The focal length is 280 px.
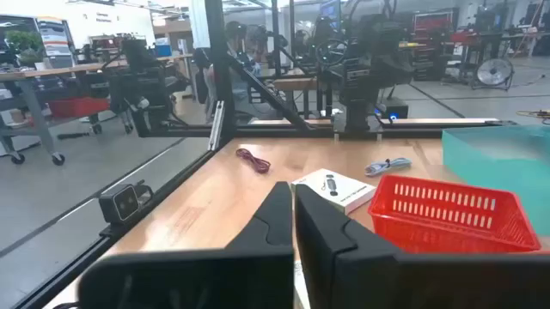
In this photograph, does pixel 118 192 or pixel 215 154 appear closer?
pixel 118 192

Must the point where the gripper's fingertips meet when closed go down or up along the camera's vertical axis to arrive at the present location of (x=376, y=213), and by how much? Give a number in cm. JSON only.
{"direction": "down", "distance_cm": 5.6}

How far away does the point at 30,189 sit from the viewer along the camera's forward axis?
236.3 centimetres

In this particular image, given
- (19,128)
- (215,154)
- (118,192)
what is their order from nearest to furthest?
(118,192)
(215,154)
(19,128)

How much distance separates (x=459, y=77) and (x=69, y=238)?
4654mm

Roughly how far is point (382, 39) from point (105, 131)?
13.998 ft

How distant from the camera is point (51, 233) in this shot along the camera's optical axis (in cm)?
174.5

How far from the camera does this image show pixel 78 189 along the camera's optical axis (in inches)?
90.53

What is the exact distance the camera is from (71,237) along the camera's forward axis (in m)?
1.70

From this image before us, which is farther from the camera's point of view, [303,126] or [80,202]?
[80,202]

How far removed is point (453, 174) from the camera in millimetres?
509

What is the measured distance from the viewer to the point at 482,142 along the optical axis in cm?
54.1

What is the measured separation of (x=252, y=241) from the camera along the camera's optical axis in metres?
0.06

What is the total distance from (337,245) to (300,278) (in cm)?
24.9

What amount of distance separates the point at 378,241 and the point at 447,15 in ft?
15.03

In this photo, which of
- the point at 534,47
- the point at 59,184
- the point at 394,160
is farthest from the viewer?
the point at 534,47

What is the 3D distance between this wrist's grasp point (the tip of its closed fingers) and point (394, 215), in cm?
32.7

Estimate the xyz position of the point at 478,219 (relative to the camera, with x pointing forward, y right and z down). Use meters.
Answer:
(0.354, 0.261, 0.083)

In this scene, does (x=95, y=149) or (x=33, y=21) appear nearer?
(x=33, y=21)

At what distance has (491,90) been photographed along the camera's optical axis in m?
3.77

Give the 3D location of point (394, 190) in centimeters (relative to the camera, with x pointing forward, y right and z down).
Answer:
(39.9, 17.1, 5.1)

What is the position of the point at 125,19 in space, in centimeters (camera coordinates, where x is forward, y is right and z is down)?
(349.2, -189.1, -170.6)

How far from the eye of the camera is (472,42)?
367.0 centimetres

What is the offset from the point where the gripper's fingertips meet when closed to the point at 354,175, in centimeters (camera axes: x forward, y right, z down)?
(42.3, 14.2, 2.2)

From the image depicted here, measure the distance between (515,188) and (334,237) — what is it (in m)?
0.43

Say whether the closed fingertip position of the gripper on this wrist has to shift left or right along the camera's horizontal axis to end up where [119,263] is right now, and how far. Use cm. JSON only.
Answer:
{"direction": "left", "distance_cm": 3.0}

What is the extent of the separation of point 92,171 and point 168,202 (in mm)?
2648
